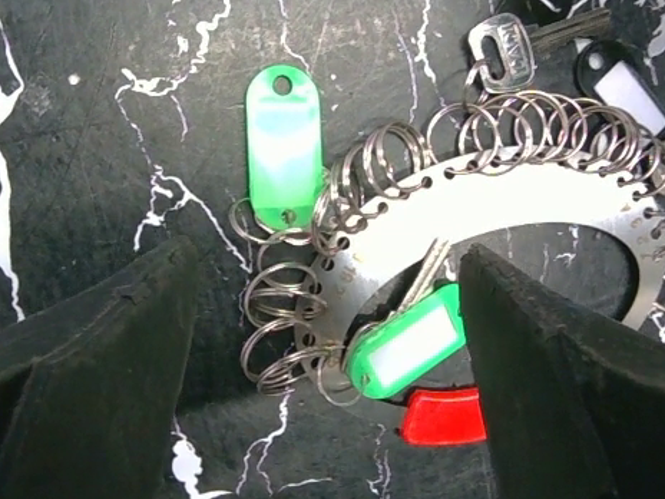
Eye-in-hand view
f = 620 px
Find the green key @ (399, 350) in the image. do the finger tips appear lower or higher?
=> The finger tips are higher in the image.
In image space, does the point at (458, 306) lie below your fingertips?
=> Yes.
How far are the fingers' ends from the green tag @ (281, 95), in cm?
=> 5.9 centimetres.
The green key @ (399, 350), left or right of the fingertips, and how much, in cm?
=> It's 2.2 centimetres to the right.
